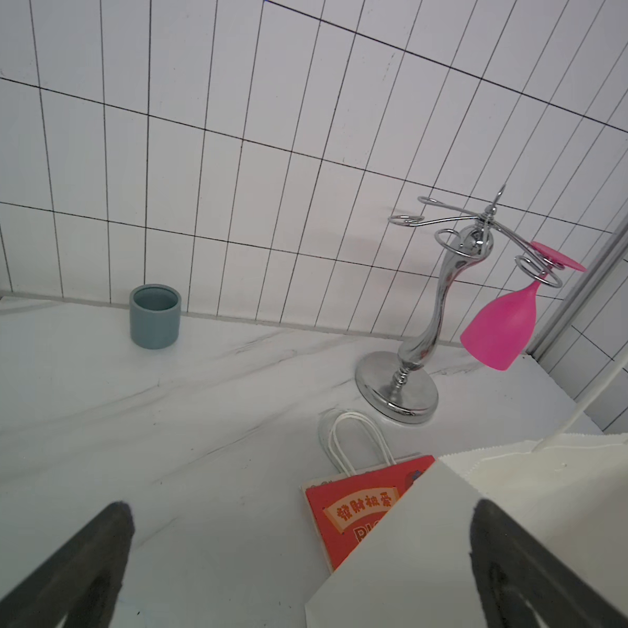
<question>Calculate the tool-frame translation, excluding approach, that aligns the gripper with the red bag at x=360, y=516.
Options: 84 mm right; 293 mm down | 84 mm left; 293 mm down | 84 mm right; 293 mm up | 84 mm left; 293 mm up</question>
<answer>84 mm right; 293 mm down</answer>
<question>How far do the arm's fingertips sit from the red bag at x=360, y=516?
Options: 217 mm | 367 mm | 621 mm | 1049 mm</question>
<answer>367 mm</answer>
